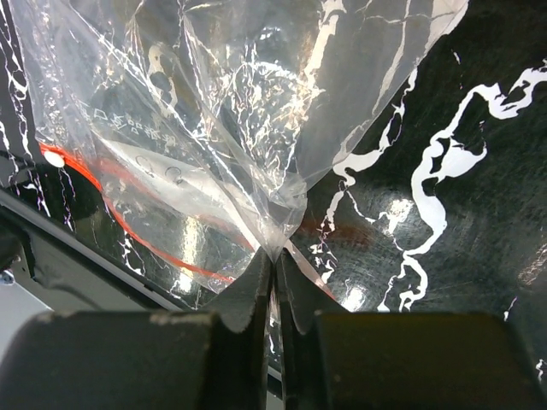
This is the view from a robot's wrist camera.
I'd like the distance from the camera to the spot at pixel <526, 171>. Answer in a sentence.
The spot at pixel <526, 171> has a depth from the camera of 0.139 meters.
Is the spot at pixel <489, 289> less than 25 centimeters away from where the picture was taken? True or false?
true
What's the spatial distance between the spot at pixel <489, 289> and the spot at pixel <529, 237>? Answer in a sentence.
The vector from the spot at pixel <489, 289> to the spot at pixel <529, 237> has a length of 0.034 meters.
